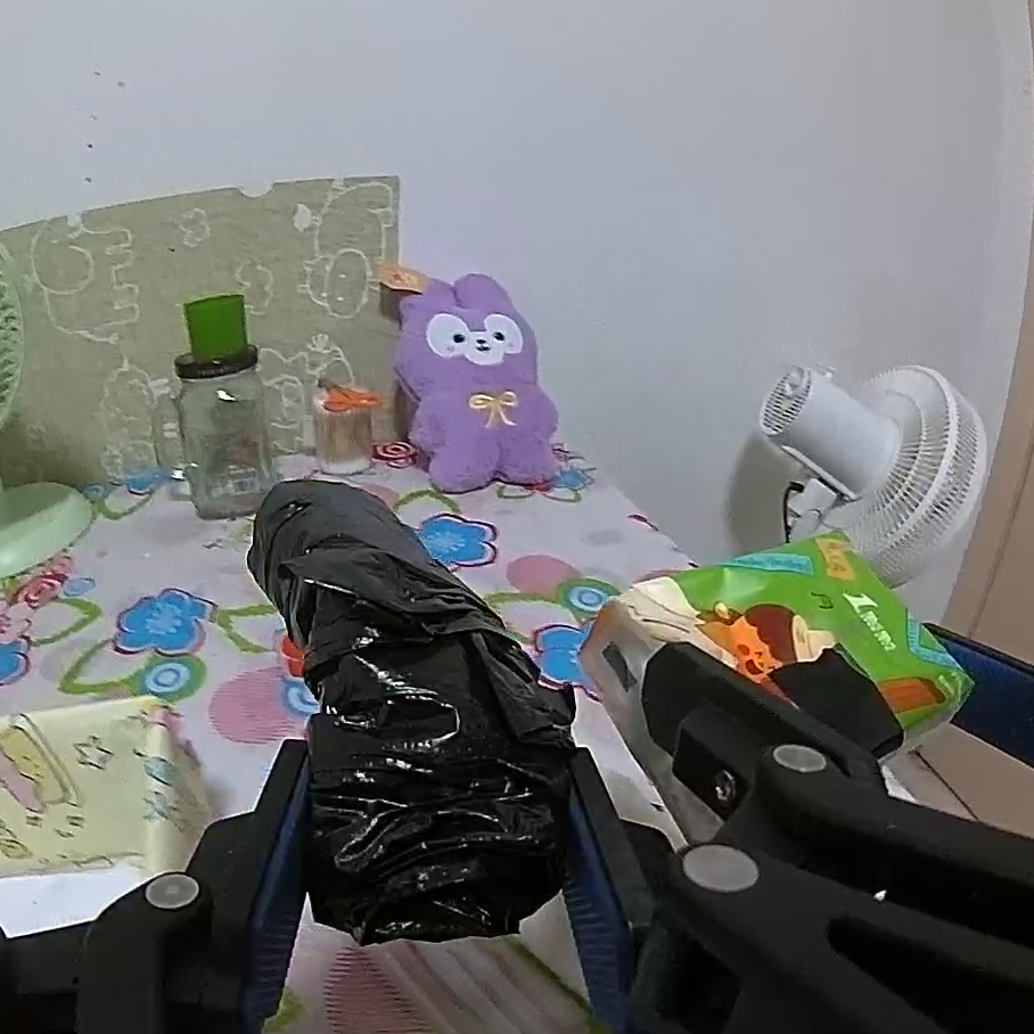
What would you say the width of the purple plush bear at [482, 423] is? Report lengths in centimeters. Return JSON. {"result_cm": 11.7}
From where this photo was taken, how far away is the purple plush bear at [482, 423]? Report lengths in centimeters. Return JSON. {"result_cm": 61.0}
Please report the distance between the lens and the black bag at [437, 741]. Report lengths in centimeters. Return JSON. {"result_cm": 10.4}
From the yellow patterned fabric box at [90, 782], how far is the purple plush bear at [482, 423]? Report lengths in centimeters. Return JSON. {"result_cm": 46.0}
